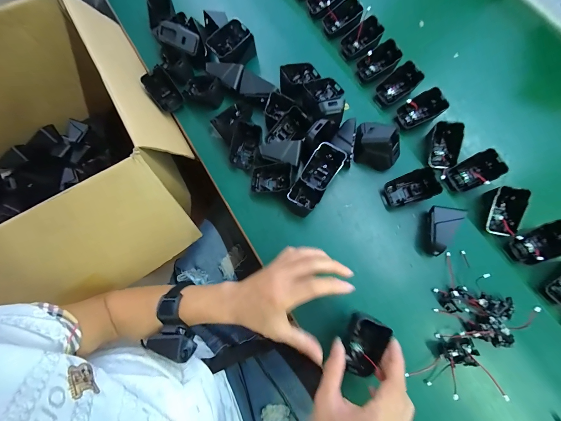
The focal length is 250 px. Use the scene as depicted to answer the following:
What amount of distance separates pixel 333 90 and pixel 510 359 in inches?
18.83

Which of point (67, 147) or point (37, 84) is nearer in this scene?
point (37, 84)

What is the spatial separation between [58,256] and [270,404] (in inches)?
15.87

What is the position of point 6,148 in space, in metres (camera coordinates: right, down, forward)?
(-0.664, -0.150, 0.603)

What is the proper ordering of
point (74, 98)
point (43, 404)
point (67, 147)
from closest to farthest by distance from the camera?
point (43, 404) → point (74, 98) → point (67, 147)

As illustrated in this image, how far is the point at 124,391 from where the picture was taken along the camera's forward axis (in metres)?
0.300

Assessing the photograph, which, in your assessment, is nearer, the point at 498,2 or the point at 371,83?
the point at 371,83

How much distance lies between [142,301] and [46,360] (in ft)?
0.408

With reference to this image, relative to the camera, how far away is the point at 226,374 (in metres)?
0.429

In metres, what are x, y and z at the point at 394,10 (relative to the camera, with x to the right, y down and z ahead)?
(0.331, -0.578, 0.722)

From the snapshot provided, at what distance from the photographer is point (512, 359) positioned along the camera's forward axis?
343mm

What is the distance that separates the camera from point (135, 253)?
1.373ft

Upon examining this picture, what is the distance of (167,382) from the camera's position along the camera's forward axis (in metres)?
0.349

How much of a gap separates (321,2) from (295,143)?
0.315m

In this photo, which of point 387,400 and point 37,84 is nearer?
point 387,400

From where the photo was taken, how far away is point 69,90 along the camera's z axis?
55.5 centimetres

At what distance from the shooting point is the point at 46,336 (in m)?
0.264

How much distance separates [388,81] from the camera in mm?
431

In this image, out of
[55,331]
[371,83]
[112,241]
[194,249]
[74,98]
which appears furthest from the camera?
[74,98]

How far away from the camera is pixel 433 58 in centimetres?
71.6

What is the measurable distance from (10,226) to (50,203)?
0.180 feet

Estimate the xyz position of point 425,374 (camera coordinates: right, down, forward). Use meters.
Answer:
(0.190, 0.214, 0.326)

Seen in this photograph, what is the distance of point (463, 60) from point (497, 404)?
0.765 meters
